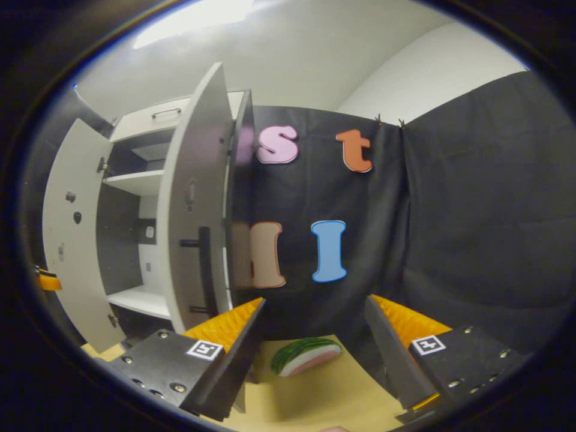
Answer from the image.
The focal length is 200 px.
Input: How far away from the viewer does the surface at <391, 179> sit? A rough figure will do.
Output: ~88 cm.
Input: In this image, is the surface at <189, 118> over 13 cm away from the camera?
Output: Yes.
Input: how far away is the surface at <473, 276> from the camera in this shot
A rough figure will do.
Output: ~45 cm.
Input: what depth is the surface at <372, 107> at
A rough figure will do.
Output: ~135 cm.
Input: depth from camera for the surface at <466, 196>
A rough figure will do.
Output: ~53 cm.
Input: Who's farther from the camera here, the surface at <324, 92> or the surface at <305, 110>?
Output: The surface at <324, 92>.
